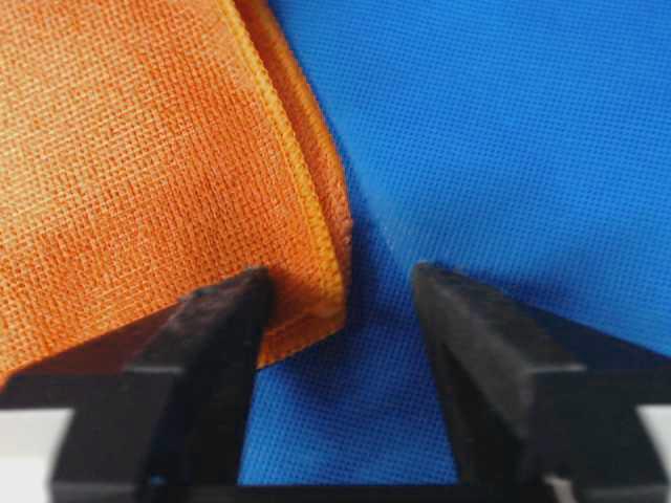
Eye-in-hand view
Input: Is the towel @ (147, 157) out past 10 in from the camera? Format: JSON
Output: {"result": false}
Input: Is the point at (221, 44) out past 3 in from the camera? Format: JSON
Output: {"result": true}
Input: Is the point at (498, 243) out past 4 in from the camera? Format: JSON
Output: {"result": true}
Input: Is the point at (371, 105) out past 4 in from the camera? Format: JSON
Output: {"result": true}
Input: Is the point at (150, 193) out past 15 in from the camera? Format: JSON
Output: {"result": false}
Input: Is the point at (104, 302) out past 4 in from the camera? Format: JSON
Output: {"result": true}
